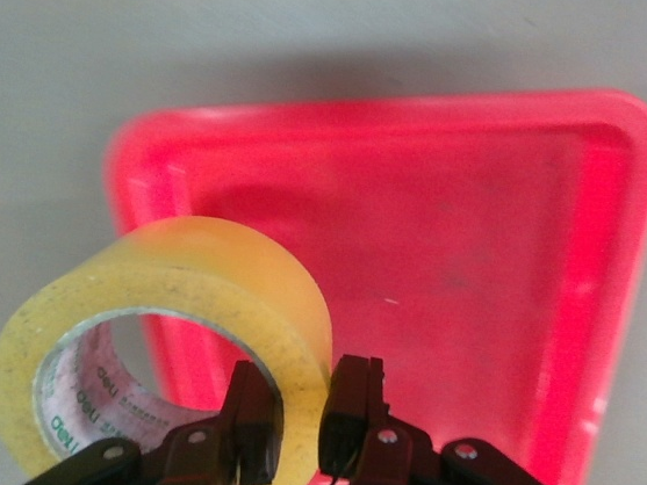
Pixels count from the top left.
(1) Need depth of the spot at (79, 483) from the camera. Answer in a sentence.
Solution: The spot at (79, 483) sits 4 in from the camera.
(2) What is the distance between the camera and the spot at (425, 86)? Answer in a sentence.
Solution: The range from the camera to the spot at (425, 86) is 9 in.
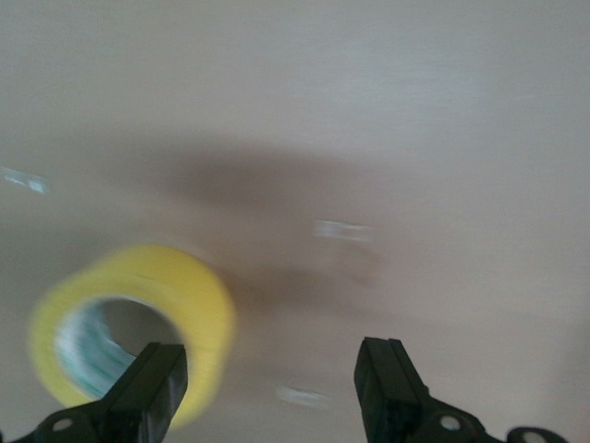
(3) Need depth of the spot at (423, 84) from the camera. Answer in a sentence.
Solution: The spot at (423, 84) sits 9 in from the camera.
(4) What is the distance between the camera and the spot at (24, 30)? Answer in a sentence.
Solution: The range from the camera to the spot at (24, 30) is 9 in.
